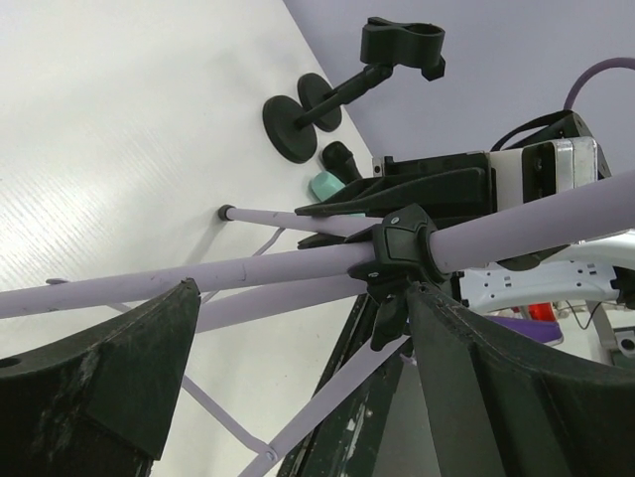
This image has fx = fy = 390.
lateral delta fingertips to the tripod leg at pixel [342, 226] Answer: 0.021 metres to the right
